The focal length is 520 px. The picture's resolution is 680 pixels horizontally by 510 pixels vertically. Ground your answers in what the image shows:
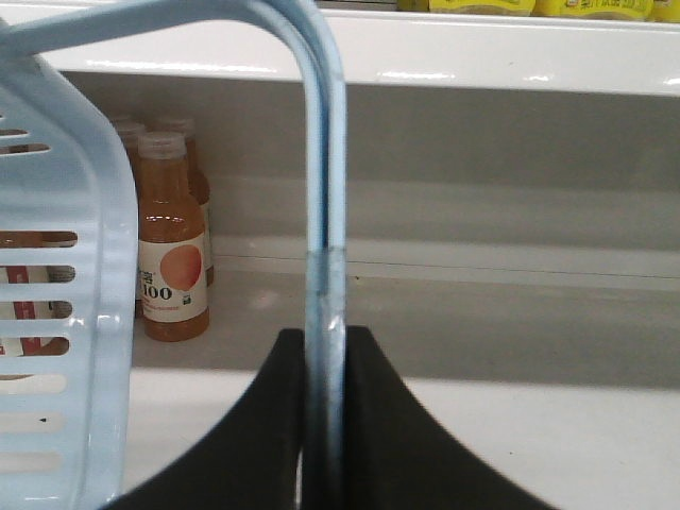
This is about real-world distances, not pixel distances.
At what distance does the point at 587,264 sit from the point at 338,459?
619 mm

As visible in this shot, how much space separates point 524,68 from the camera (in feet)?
0.779

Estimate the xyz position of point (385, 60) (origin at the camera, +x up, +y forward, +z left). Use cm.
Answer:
(8.2, 24.1, -2.6)

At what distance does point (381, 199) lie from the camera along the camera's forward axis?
584mm

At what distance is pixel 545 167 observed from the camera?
0.569 metres

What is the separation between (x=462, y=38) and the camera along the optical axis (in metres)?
0.236

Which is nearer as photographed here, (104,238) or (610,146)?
(104,238)

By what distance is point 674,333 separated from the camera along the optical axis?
0.561 m

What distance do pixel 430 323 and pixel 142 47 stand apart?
410mm

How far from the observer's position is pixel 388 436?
0.077 metres

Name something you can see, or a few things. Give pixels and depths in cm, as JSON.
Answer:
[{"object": "light blue slotted plastic basket", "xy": [58, 296], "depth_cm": 21.5}]

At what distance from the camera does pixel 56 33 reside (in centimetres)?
14.2

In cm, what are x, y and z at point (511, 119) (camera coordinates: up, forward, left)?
(12.3, 54.2, -18.9)

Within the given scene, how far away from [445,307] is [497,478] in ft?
1.751

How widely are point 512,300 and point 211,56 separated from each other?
1.581 ft

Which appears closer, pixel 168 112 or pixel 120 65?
pixel 120 65

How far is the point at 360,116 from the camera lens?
539 millimetres

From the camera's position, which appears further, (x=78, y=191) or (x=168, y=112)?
(x=168, y=112)
